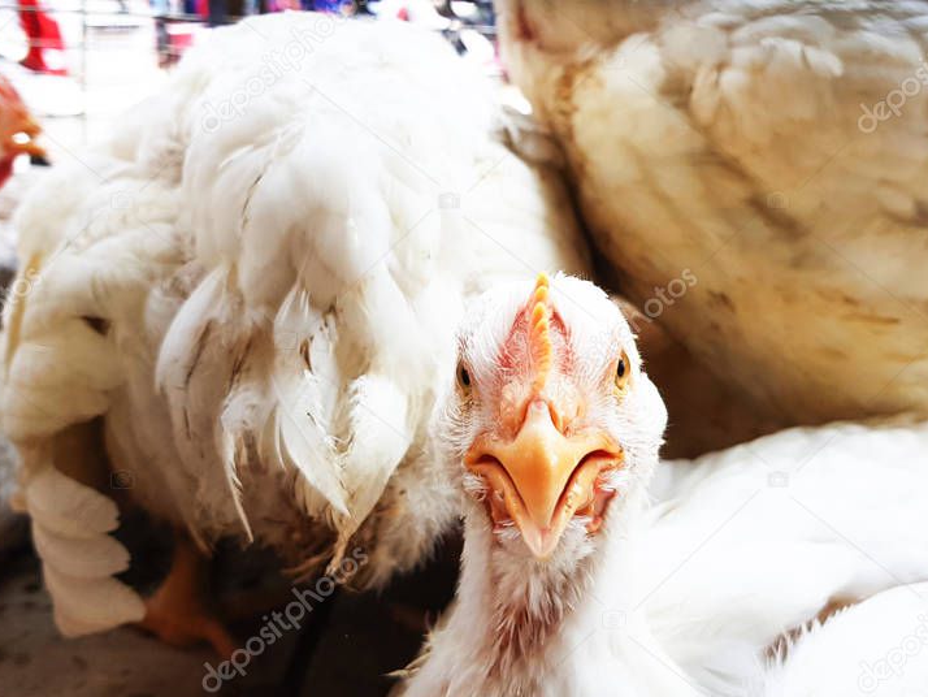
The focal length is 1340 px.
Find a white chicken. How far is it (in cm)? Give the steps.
Location: (264, 307)
Edges: (56, 622), (439, 42)
Apparent size = √((439 − 56)² + (622 − 42)²) = 695 px
True size ≈ 32.0 cm
Depth = focal length × true size ÷ apparent size = 1340 × 32.0 ÷ 695 = 61.7 cm
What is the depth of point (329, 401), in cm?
56.5
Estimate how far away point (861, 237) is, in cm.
63.4
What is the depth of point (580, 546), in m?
0.47
